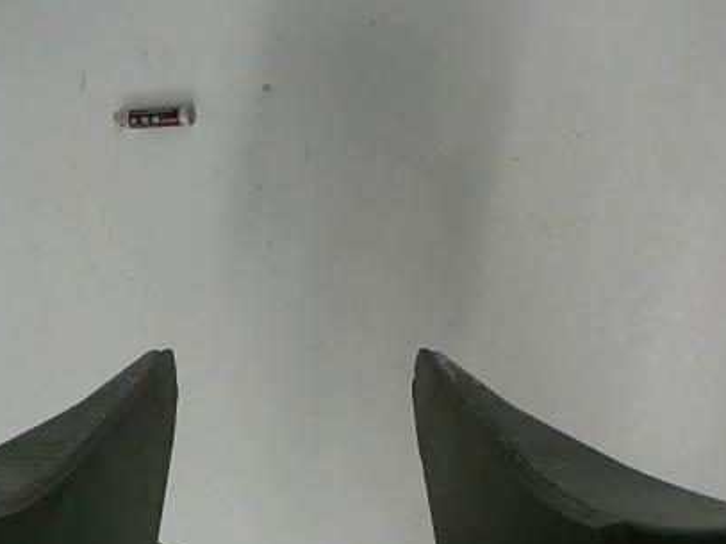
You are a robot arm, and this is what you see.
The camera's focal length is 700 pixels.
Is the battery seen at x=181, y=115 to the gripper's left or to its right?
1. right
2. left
2
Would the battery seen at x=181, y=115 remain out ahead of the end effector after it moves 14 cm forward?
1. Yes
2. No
1
